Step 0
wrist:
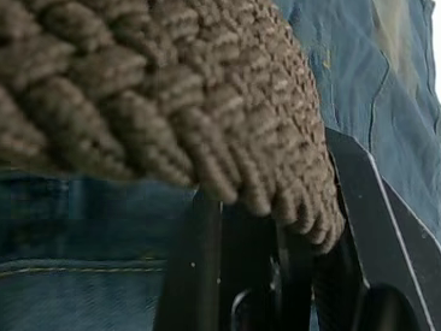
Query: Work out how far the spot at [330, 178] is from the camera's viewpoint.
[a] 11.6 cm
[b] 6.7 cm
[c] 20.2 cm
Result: [b]
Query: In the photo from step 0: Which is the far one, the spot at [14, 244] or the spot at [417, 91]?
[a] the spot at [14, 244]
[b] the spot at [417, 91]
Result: [b]
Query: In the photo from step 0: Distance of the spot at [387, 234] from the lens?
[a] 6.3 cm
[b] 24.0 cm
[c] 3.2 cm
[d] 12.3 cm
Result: [a]
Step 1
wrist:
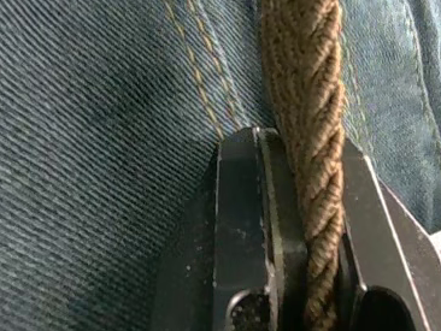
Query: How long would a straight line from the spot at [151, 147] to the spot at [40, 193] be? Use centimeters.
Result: 2.1 cm.
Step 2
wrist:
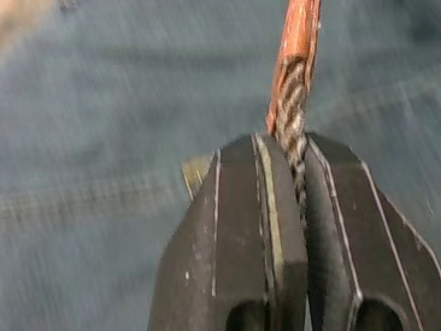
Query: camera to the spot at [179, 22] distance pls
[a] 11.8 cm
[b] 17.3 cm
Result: [b]
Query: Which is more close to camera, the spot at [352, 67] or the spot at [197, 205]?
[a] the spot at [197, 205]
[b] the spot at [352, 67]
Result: [a]
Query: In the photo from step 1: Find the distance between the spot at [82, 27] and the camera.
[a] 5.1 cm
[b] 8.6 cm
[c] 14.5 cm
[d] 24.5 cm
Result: [b]
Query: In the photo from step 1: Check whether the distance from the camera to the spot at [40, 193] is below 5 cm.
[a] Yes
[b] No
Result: [b]
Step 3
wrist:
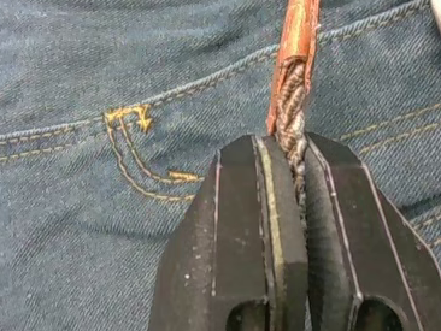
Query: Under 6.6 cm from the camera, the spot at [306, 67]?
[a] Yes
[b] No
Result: [b]
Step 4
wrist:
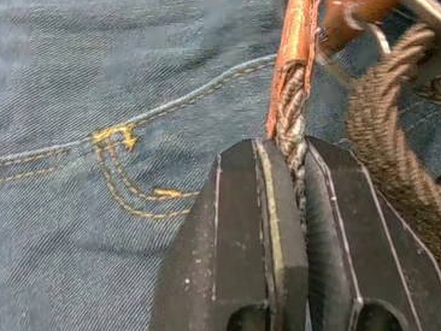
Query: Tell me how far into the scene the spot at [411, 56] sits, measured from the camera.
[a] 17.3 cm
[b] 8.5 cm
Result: [b]
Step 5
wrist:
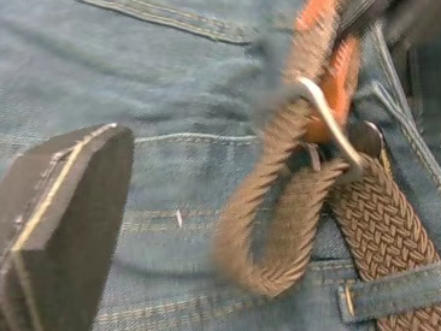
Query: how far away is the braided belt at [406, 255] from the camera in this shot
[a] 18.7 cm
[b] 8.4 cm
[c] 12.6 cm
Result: [a]
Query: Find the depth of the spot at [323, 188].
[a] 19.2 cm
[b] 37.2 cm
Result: [a]
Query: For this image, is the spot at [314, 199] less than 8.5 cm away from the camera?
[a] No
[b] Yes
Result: [a]
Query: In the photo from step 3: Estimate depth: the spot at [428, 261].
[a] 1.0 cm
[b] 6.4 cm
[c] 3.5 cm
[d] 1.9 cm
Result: [b]
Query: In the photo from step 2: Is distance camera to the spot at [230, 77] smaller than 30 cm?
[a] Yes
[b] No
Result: [a]
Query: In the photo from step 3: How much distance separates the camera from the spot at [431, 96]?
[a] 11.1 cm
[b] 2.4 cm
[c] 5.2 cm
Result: [a]
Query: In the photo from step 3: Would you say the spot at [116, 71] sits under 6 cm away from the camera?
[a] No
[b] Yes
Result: [a]
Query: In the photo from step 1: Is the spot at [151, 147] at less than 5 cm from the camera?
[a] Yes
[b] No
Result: [b]
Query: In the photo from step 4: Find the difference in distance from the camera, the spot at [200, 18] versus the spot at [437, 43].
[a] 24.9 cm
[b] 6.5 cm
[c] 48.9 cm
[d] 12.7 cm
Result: [b]
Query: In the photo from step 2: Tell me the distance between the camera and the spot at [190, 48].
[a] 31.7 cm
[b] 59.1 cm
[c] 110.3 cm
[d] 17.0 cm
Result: [d]
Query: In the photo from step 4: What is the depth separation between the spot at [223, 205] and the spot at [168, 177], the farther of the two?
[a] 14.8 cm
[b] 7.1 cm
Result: [b]
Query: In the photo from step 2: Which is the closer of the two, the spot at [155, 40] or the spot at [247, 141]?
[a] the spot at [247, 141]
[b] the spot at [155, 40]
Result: [a]
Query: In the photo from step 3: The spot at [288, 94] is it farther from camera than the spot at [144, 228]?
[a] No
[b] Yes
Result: [a]
